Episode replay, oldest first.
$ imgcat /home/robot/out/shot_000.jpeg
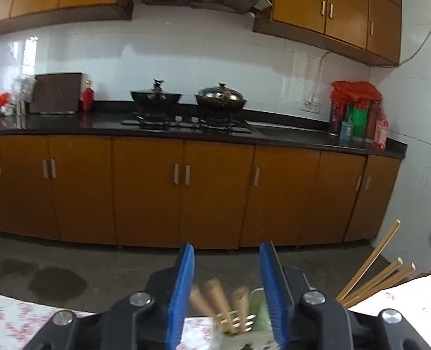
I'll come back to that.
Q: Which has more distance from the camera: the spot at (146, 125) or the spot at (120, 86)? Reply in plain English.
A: Of the two, the spot at (120, 86) and the spot at (146, 125), the farther is the spot at (120, 86).
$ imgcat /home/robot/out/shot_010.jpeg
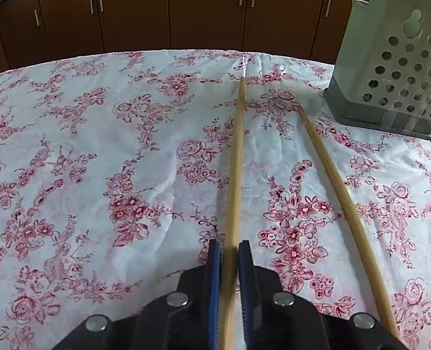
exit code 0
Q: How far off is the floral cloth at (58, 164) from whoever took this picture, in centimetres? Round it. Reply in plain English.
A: The image puts the floral cloth at (58, 164) at a depth of 17 centimeters.
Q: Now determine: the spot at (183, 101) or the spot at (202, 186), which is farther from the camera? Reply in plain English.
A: Of the pair the spot at (183, 101) and the spot at (202, 186), the one farther out is the spot at (183, 101).
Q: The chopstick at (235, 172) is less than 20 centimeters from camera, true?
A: Yep.
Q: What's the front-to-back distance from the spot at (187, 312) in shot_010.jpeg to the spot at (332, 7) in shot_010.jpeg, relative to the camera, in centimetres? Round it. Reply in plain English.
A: Relative to the camera, the spot at (332, 7) in shot_010.jpeg is deeper than the spot at (187, 312) in shot_010.jpeg by 97 centimeters.
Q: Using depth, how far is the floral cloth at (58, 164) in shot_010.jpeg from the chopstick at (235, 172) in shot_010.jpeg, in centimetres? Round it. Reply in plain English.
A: The straight-line distance between the floral cloth at (58, 164) in shot_010.jpeg and the chopstick at (235, 172) in shot_010.jpeg is 13 centimeters.
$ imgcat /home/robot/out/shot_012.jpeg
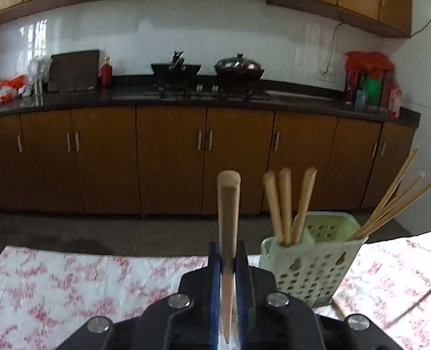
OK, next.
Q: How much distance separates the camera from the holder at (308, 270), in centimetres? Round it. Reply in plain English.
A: The camera is separated from the holder at (308, 270) by 31 centimeters.
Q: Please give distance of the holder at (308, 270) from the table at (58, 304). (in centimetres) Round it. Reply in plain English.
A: The holder at (308, 270) and the table at (58, 304) sit about 37 centimeters from each other.
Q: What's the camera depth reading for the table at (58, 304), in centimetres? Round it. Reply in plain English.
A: The camera is separated from the table at (58, 304) by 32 centimeters.
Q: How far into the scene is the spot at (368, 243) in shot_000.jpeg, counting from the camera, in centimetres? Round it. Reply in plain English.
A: The estimated depth of the spot at (368, 243) in shot_000.jpeg from the camera is 187 centimeters.
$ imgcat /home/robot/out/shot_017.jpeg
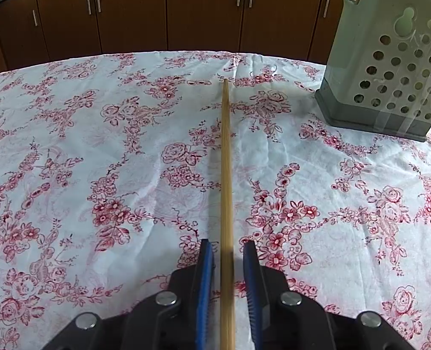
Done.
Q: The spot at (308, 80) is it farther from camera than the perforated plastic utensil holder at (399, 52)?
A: Yep.
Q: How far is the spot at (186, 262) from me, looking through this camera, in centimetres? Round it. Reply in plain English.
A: The camera depth at the spot at (186, 262) is 13 centimeters.
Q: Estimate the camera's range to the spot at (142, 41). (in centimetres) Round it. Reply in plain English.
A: In this image, the depth of the spot at (142, 41) is roughly 124 centimeters.
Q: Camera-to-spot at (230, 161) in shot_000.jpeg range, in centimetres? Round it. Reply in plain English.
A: Looking through the camera, the spot at (230, 161) in shot_000.jpeg is about 142 centimeters away.
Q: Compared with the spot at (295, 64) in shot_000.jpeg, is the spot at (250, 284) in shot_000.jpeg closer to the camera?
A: Yep.
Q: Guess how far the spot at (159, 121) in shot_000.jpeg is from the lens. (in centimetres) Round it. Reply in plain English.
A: The camera depth at the spot at (159, 121) in shot_000.jpeg is 146 centimeters.
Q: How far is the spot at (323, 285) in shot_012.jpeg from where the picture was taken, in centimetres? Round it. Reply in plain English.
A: The depth of the spot at (323, 285) in shot_012.jpeg is 33 centimeters.
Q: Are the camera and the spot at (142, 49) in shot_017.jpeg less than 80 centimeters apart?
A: Nope.
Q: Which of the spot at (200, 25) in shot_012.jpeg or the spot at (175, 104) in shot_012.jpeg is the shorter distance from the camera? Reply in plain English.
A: Between the spot at (200, 25) in shot_012.jpeg and the spot at (175, 104) in shot_012.jpeg, the one closer to the camera is the spot at (175, 104) in shot_012.jpeg.
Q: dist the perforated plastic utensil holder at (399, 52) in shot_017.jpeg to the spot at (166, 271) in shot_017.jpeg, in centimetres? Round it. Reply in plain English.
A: Going straight from the perforated plastic utensil holder at (399, 52) in shot_017.jpeg to the spot at (166, 271) in shot_017.jpeg covers 22 centimeters.
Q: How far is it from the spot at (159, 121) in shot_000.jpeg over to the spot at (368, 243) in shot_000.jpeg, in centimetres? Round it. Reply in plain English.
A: distance from the spot at (159, 121) in shot_000.jpeg to the spot at (368, 243) in shot_000.jpeg is roughly 187 centimeters
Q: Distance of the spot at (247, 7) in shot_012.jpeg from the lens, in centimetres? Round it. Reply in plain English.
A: The camera sees the spot at (247, 7) in shot_012.jpeg at a depth of 165 centimeters.
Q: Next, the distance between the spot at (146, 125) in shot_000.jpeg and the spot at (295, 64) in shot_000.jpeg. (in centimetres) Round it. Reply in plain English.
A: Going straight from the spot at (146, 125) in shot_000.jpeg to the spot at (295, 64) in shot_000.jpeg covers 125 centimeters.
